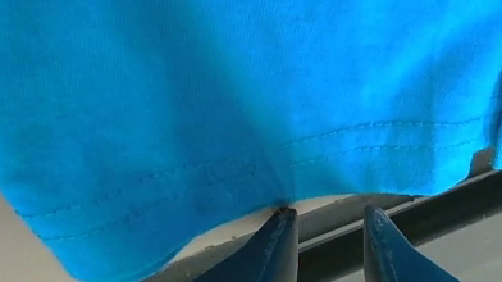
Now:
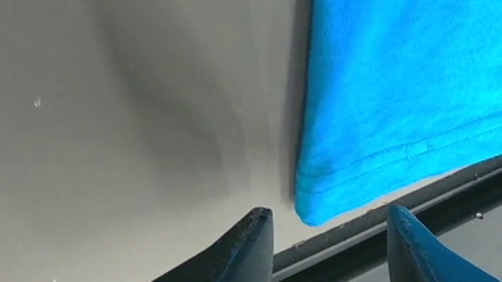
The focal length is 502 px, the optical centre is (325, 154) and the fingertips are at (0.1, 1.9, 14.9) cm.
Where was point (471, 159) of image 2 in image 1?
[342, 187]
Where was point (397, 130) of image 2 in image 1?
[176, 141]
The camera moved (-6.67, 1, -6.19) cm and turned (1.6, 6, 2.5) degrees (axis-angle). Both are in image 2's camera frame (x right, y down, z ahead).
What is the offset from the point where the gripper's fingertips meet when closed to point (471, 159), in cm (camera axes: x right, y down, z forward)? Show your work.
Match in image 1: (342, 187)
Lens distortion: small
Corrected for the turn = (342, 187) rotated by (-1.6, -6, -2.5) degrees = (291, 202)
Shift in x = 291 - 471 = -180 px
Pixels from centre = 291 - 325 = -34 px
Depth = (focal length * move right - pixels from centre * move ahead) / shift = (502 * (-6.67) - (-34) * (-6.19)) / (-180) = (-3348.34 - 210.46) / (-180) = -3558.8 / (-180) = 19.8 cm
Right of the camera = (x - centre x) * depth / focal length = (471 - 325) * 19.8 / 502 = 5.8 cm
Down from the camera = (y - centre y) * depth / focal length = (159 - 154) * 19.8 / 502 = 0.2 cm
Offset = (right, down, depth) - fingertips = (5.8, 0.2, 19.8) - (0.1, 1.9, 14.9) = (5.7, -1.7, 4.9) cm
Between the fingers? no
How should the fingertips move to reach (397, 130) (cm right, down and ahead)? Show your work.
Match in image 1: (176, 141)
Lens distortion: small
Corrected for the turn = (176, 141) rotated by (-1.6, -6, -2.5) degrees = (117, 163)
Shift in x = 117 - 397 = -280 px
Pixels from centre = 117 - 325 = -208 px
Depth = (focal length * move right - pixels from centre * move ahead) / shift = (502 * (-6.67) - (-208) * (-6.19)) / (-280) = (-3348.34 - 1287.52) / (-280) = -4635.86 / (-280) = 16.6 cm
Right of the camera = (x - centre x) * depth / focal length = (397 - 325) * 16.6 / 502 = 2.4 cm
Down from the camera = (y - centre y) * depth / focal length = (130 - 154) * 16.6 / 502 = -0.8 cm
Offset = (right, down, depth) - fingertips = (2.4, -0.8, 16.6) - (0.1, 1.9, 14.9) = (2.3, -2.7, 1.7) cm
Between the fingers? no
